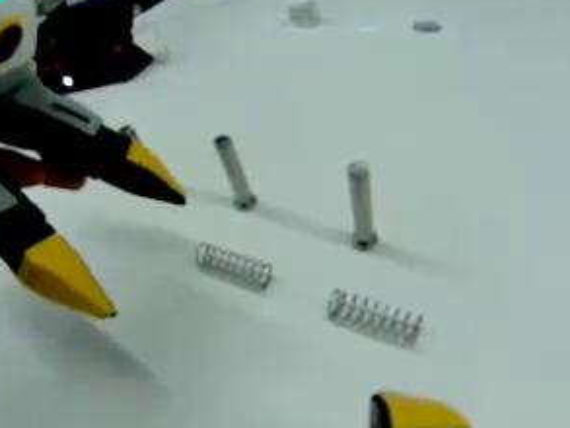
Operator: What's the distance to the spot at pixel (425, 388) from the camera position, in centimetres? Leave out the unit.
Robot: 17.7
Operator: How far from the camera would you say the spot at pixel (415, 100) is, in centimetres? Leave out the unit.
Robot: 34.5
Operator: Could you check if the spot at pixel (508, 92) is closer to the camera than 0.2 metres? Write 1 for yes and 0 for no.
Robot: 0
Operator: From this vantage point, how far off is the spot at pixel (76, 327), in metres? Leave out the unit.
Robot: 0.238
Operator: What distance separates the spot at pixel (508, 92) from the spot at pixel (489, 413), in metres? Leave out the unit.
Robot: 0.280
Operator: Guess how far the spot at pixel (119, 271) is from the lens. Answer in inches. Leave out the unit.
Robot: 10.6
